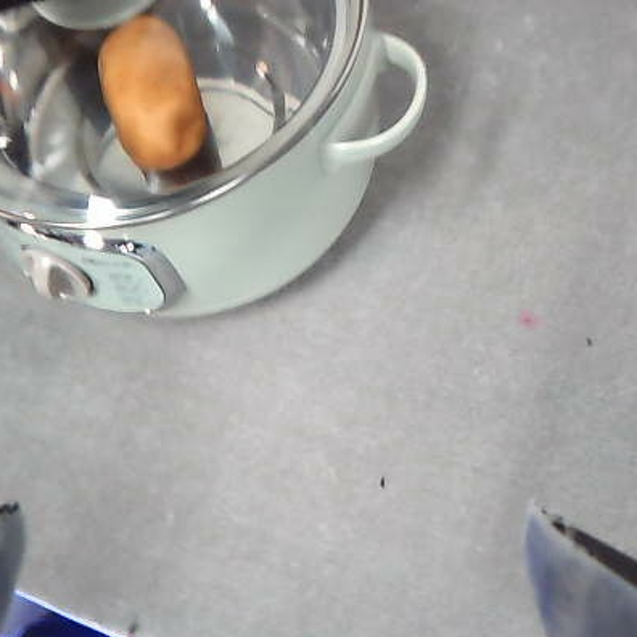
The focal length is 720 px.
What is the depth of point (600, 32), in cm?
50.0
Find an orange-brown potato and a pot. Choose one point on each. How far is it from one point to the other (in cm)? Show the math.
Orange-brown potato: at (152, 90), depth ≈ 38.8 cm
Pot: at (230, 242), depth ≈ 37.6 cm
Offset in the image plane ≈ 9.3 cm
Depth offset = 38.8 - 37.6 = 1.2 cm
Total distance = √(offset in the image plane² + depth offset²) = √(9.3² + 1.2²) = 9.4 cm
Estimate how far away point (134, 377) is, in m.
0.46
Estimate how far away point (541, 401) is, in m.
0.43
